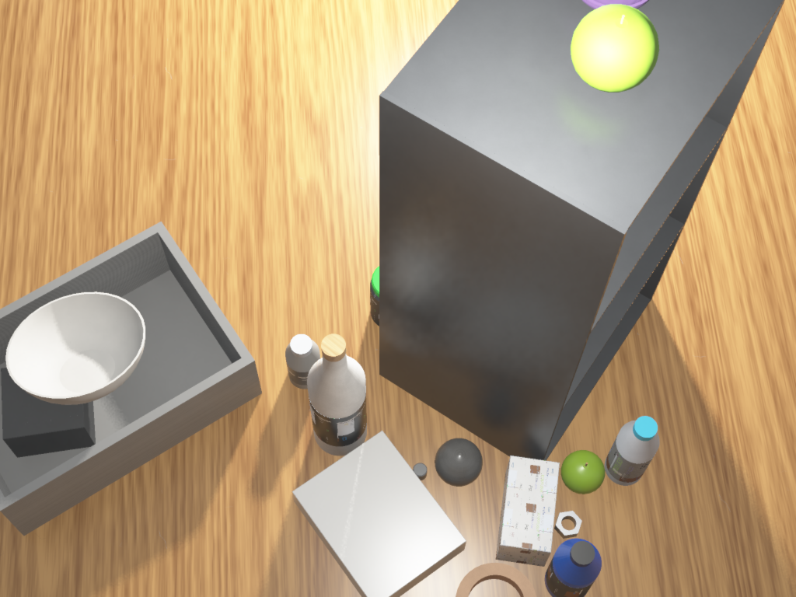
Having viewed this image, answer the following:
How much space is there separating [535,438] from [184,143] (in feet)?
2.48

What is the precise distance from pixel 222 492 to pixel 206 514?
0.123 feet

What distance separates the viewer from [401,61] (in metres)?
2.08

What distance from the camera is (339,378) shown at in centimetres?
157.3

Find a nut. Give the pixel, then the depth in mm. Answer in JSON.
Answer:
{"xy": [571, 518], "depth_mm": 1727}

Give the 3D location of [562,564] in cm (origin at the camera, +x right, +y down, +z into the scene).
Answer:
(20.9, 33.8, 159.3)

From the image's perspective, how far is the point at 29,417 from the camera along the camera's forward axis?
5.604 ft

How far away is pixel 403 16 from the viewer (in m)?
2.12

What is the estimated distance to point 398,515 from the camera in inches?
66.46

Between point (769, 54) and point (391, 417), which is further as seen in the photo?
point (769, 54)

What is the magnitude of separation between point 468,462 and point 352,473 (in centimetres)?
15.9

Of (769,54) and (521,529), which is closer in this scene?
(521,529)

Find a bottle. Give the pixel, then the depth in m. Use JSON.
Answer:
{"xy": [573, 569], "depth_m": 1.582}

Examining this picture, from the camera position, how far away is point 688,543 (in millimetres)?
1725

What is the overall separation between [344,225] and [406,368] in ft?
0.99

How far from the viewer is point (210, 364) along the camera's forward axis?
1829 millimetres

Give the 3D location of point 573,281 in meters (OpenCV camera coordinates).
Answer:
(0.177, -0.017, 1.266)

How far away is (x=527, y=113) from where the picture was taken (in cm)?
119.7

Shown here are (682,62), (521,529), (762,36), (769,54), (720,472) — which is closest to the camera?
(682,62)
